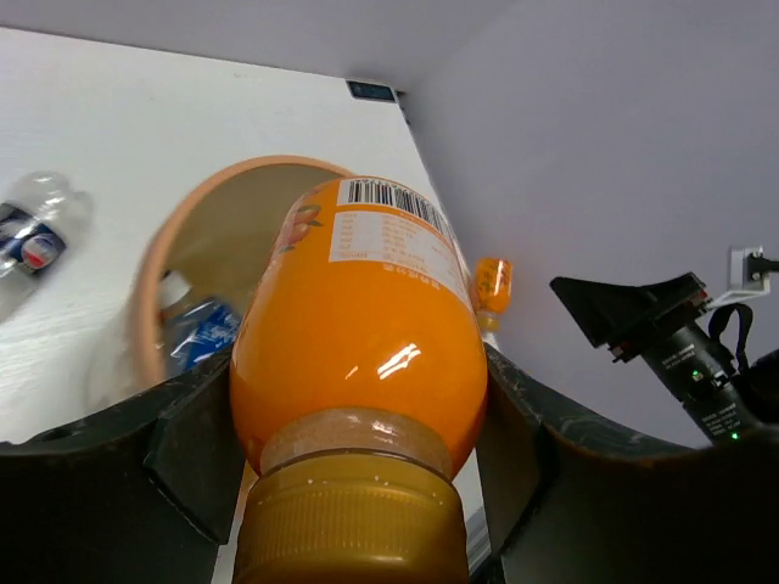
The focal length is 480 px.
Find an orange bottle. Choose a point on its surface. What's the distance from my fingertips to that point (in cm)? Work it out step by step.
Where the fingertips would meet: at (363, 350), depth ≈ 14.9 cm
Orange bottle: at (358, 376), depth ≈ 9.2 cm
Forward = object depth − fingertip depth = 9.2 − 14.9 = -5.7 cm
Right of the fingertips ≈ 0.1 cm
Down from the fingertips ≈ -0.1 cm
Straight-line distance = √(forward² + right² + down²) = √((-5.7)² + 0.1² + (-0.1)²) = 5.7 cm
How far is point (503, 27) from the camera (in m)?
0.76
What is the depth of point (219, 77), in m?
0.61
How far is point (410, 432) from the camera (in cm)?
8.9
